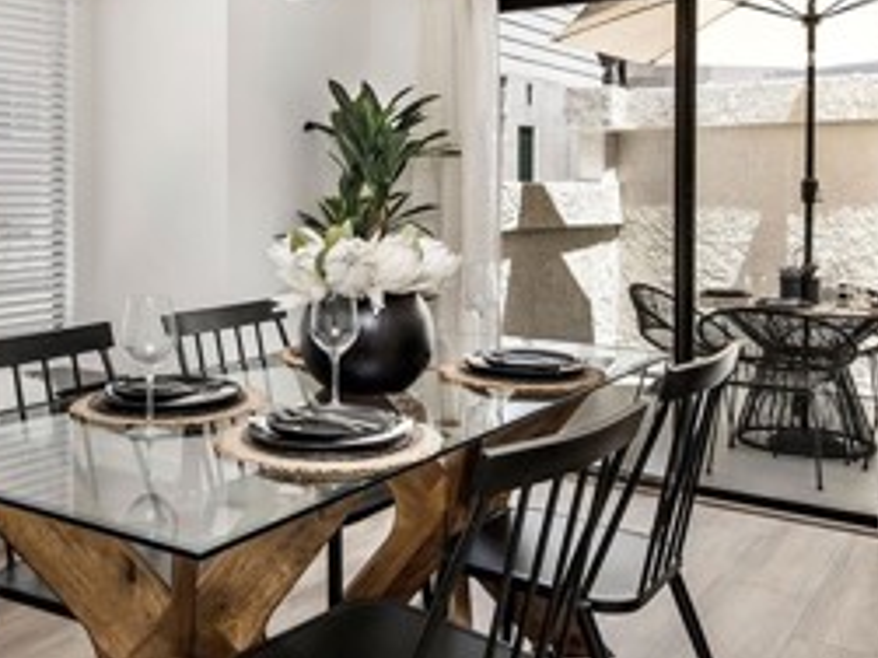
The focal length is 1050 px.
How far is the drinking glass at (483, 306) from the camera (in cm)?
299.8
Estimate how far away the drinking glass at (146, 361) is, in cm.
218.8
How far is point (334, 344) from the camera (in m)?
2.264
